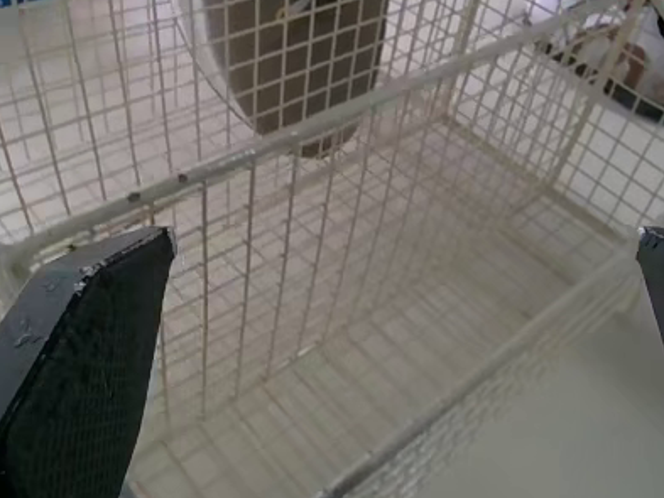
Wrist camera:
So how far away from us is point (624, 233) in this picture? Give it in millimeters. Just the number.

365

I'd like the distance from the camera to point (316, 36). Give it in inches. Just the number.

10.6

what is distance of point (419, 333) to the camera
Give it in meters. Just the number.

0.303

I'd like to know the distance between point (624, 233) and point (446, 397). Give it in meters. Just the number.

0.255

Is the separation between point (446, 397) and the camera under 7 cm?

No.

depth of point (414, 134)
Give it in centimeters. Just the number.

39.4

